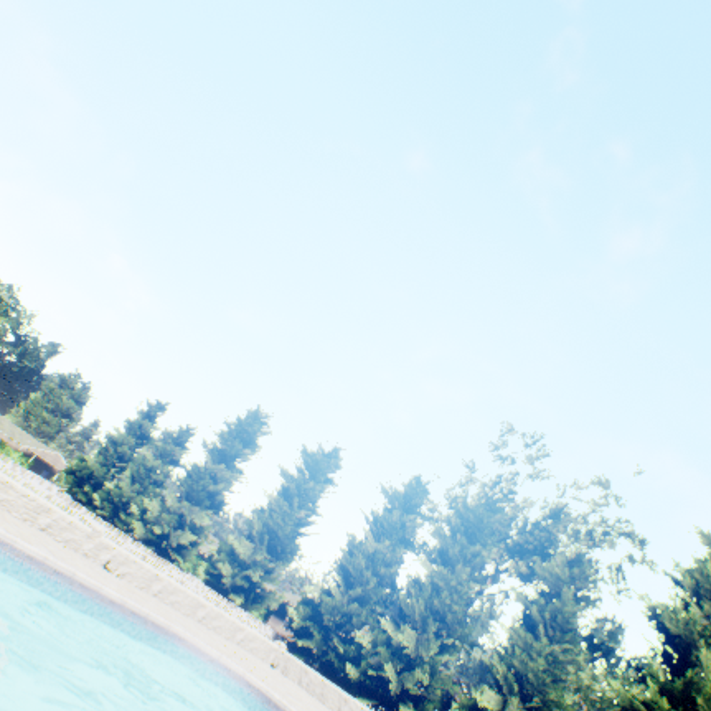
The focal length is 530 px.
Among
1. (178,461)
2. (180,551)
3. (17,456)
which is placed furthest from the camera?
(17,456)

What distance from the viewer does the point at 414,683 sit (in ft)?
71.9

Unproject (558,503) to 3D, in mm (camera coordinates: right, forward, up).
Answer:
(14281, 35720, -10461)

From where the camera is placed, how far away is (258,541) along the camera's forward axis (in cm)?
3085

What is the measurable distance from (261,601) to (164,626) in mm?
16586

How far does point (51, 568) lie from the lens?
1286 cm

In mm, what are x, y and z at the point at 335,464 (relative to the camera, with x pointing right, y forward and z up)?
(-1175, 33620, -7056)

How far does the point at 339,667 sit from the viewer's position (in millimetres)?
24496

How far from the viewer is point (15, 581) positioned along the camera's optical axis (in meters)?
12.3

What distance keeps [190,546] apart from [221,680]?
842 inches

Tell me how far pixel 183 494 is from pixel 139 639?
24291 mm

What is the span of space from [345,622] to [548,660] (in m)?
10.7

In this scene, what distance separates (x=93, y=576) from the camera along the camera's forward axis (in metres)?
14.7

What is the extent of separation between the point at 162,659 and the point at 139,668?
24.8 inches

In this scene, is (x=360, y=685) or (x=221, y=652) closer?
(x=221, y=652)

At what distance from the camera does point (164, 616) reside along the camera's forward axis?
16145 mm

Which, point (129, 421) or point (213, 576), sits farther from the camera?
point (129, 421)

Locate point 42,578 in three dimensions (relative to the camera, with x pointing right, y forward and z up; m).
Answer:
(-7.39, 12.72, -5.32)

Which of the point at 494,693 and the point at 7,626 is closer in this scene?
the point at 7,626

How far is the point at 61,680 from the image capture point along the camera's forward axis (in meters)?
13.1

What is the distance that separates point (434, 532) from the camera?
25463 millimetres

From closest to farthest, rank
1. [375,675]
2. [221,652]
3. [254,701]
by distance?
[254,701] → [221,652] → [375,675]

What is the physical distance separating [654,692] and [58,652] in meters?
18.6
